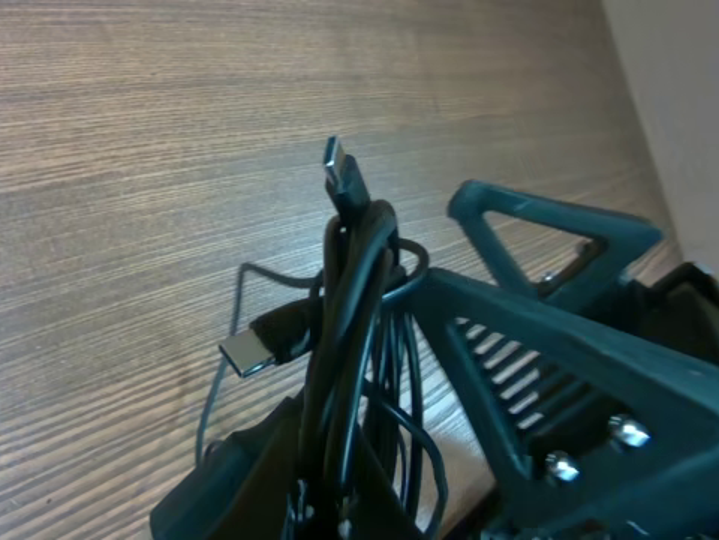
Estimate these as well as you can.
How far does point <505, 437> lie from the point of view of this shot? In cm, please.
14

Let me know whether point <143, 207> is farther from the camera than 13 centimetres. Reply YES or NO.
YES.

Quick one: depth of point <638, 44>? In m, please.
0.78

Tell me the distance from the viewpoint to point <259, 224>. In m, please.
0.36

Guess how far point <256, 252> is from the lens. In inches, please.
14

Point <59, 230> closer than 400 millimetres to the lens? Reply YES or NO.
YES.

